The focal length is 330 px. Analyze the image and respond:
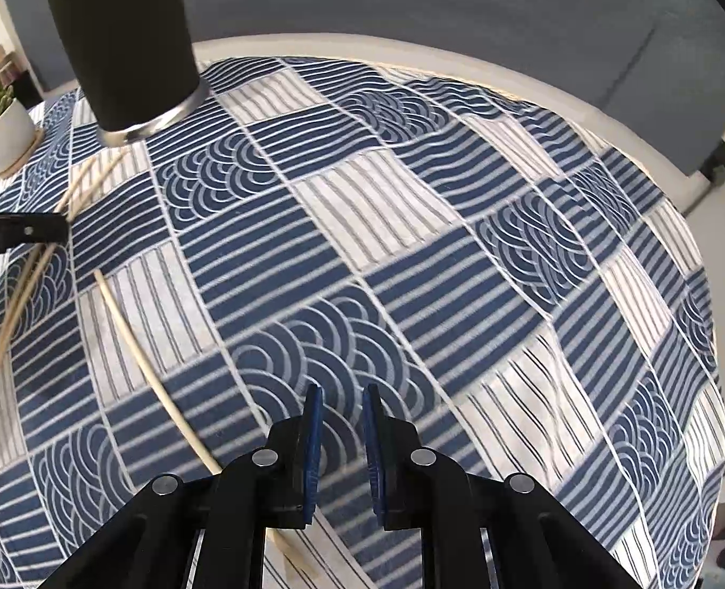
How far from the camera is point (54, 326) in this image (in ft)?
0.42

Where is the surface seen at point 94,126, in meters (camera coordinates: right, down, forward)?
(-0.259, -0.175, 0.211)

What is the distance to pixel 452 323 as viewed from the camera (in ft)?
0.50

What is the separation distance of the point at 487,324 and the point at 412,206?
79 millimetres

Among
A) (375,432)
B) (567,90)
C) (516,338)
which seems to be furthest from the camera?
(567,90)

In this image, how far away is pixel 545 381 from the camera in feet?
0.47

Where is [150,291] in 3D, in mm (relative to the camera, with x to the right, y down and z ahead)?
(-109, -3, 145)

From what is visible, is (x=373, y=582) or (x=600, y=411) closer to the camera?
(x=373, y=582)

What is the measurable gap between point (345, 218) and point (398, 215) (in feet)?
0.10

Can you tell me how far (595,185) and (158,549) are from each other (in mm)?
337

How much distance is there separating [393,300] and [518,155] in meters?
0.17

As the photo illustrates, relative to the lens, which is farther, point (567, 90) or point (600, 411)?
point (567, 90)

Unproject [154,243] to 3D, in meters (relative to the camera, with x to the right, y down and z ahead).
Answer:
(-0.117, -0.031, 0.157)

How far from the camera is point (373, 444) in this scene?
8.6 centimetres

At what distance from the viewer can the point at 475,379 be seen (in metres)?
0.14

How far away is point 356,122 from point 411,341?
16.6 cm

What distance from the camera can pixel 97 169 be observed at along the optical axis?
0.18 meters

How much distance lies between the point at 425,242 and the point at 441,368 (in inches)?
2.68

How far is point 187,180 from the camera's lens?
181 mm

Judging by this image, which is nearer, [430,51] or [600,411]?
[600,411]

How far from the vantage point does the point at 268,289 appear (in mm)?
152

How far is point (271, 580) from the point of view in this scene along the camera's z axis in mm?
91

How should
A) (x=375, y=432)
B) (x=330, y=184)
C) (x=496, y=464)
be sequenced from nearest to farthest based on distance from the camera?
(x=375, y=432) < (x=496, y=464) < (x=330, y=184)
